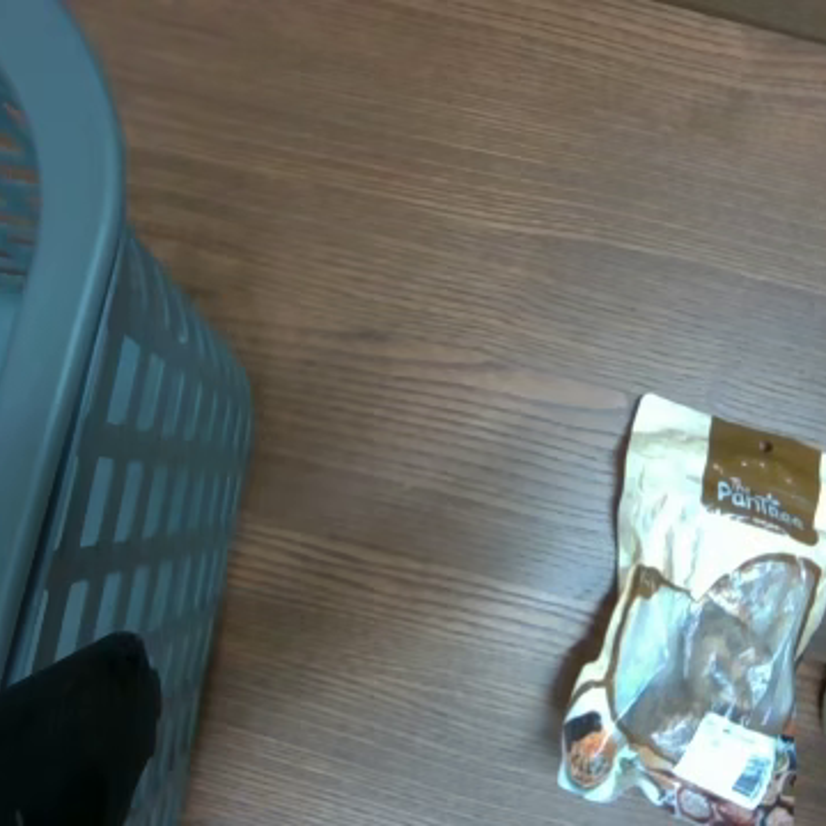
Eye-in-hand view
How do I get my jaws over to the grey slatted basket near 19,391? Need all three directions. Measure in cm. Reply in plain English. Getting the fingertips onto the grey slatted basket near 19,391 requires moving 10cm to the left, 1cm up and 7cm forward.
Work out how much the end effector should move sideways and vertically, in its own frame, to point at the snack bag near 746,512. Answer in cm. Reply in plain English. The in-plane displacement from the gripper axis to the snack bag near 746,512 amounts to 12cm to the right and 16cm down.
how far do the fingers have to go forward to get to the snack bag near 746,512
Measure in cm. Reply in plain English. The approach depth from the fingertips to the snack bag near 746,512 is about 27cm.
